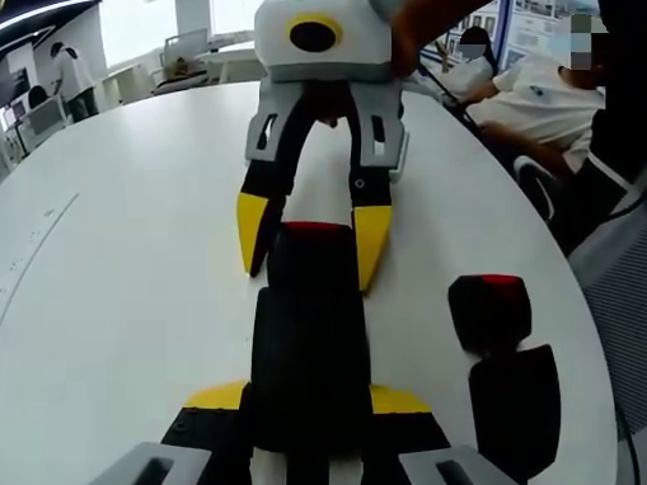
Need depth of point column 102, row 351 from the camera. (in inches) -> 4.5 in
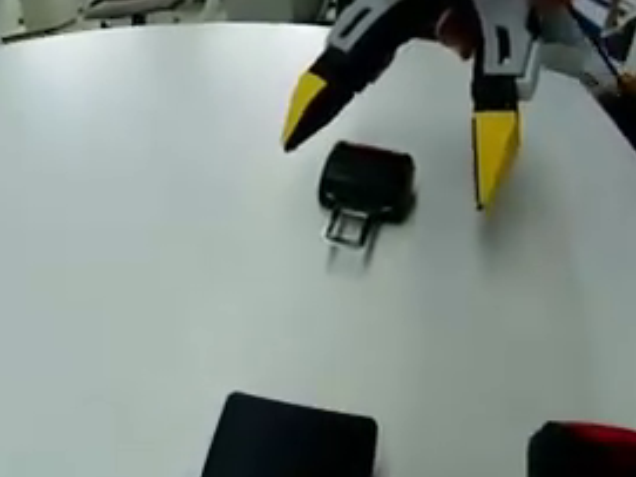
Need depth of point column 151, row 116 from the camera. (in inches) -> 14.6 in
